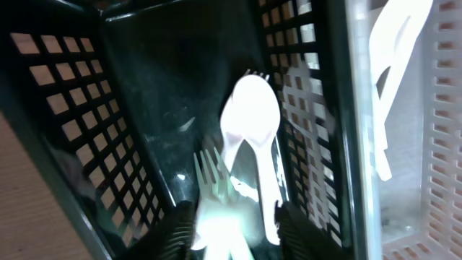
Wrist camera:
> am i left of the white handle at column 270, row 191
Yes
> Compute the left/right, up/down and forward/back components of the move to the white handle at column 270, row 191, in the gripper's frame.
Right: 31mm, down: 57mm, forward: 80mm
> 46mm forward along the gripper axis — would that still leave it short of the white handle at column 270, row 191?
Yes
